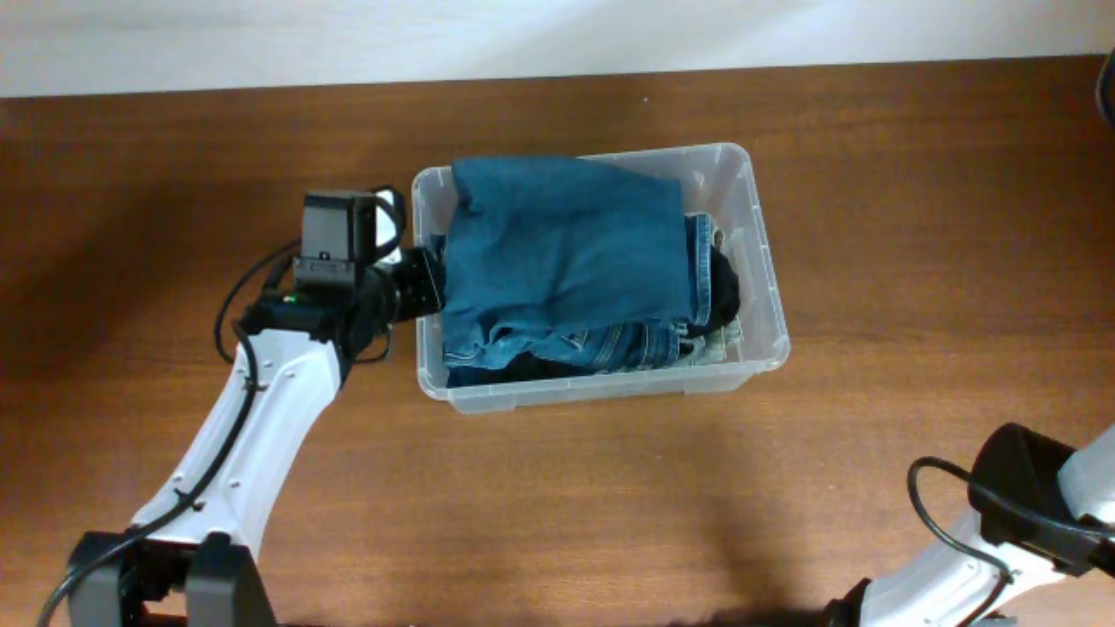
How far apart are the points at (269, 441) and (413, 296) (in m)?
0.282
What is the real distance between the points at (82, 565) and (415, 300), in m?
0.387
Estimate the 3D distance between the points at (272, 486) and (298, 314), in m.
0.139
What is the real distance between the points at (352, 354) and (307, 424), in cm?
7.3
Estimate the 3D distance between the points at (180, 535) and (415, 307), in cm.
35.5
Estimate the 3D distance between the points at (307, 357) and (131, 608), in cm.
18.2
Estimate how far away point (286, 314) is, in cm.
58.4
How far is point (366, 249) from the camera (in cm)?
66.0
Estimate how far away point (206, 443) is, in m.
0.487
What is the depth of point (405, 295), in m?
0.738
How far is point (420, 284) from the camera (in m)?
0.751
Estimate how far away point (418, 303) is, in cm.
75.5
